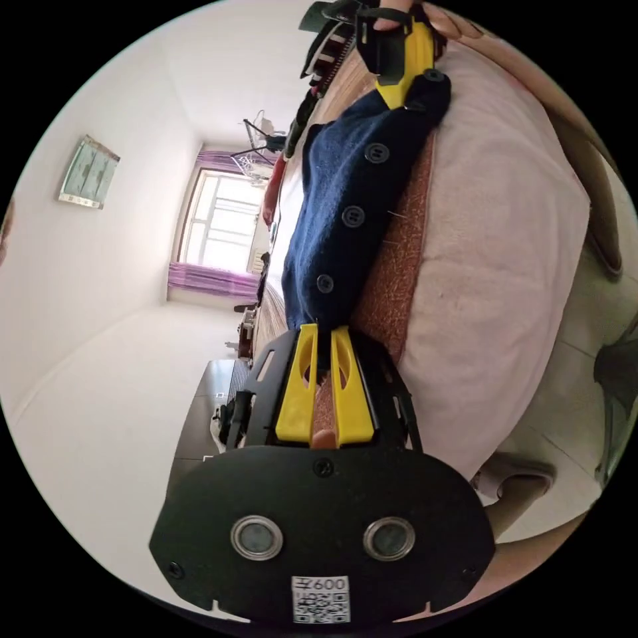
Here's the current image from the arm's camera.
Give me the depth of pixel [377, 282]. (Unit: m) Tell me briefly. Looks like 0.17 meters.
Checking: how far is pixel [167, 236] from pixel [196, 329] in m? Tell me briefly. My estimate is 2.48 meters.
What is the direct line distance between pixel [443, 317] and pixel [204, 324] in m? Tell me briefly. Estimated: 4.49 meters.
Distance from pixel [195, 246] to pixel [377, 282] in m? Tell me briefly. I get 5.56 meters.
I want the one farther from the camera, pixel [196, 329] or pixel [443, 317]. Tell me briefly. My answer is pixel [196, 329].
